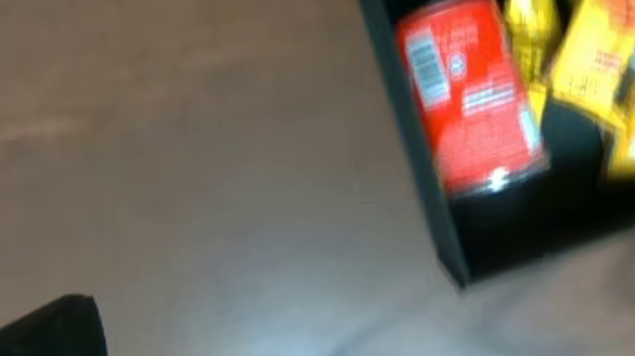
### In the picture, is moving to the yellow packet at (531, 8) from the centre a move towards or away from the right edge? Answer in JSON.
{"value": "towards"}

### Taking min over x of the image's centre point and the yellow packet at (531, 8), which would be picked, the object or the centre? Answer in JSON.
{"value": "the centre"}

